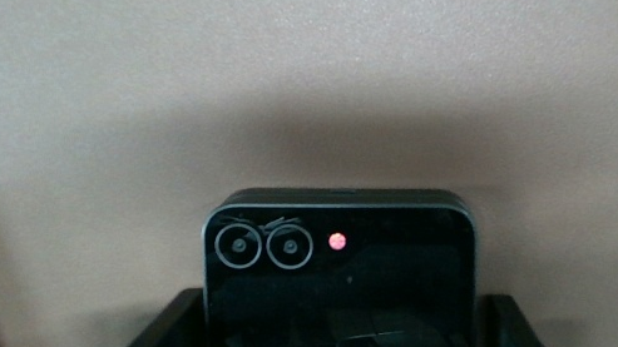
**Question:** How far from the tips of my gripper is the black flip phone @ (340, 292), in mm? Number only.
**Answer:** 43

